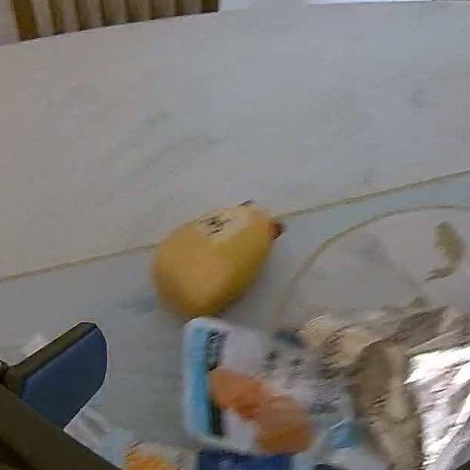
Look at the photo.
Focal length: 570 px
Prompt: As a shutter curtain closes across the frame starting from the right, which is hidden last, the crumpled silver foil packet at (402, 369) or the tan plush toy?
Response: the tan plush toy

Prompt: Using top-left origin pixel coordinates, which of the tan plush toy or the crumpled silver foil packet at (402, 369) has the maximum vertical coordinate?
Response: the crumpled silver foil packet

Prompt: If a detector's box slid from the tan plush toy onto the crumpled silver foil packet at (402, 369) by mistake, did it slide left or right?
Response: right

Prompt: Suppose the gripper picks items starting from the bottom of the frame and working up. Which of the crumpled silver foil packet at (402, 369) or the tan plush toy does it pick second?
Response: the tan plush toy

